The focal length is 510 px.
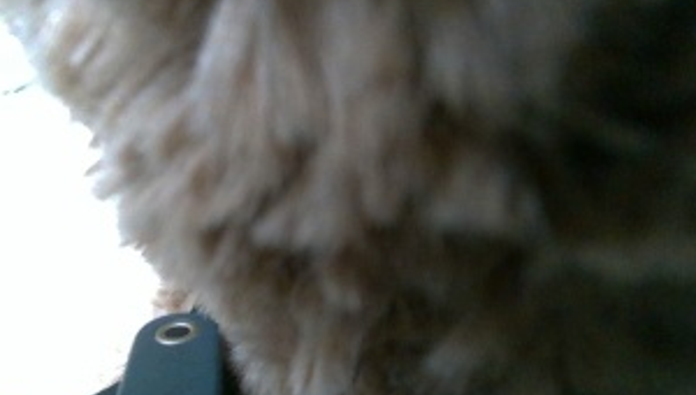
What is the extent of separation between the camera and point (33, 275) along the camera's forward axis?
21.7 cm

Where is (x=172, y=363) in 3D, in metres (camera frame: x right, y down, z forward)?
(-0.025, 0.024, 0.070)

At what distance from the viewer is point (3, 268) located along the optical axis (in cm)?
21.9

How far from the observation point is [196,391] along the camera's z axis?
2.55 inches

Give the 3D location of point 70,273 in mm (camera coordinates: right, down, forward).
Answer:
(-124, 34, 219)

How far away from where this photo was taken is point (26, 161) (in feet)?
0.880

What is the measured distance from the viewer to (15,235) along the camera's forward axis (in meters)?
0.232

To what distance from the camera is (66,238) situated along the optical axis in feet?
0.765

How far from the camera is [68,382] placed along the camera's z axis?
184 millimetres

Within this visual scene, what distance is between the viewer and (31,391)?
0.182 m

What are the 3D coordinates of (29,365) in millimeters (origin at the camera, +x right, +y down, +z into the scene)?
(-124, 65, 188)

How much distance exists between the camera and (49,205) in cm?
24.6
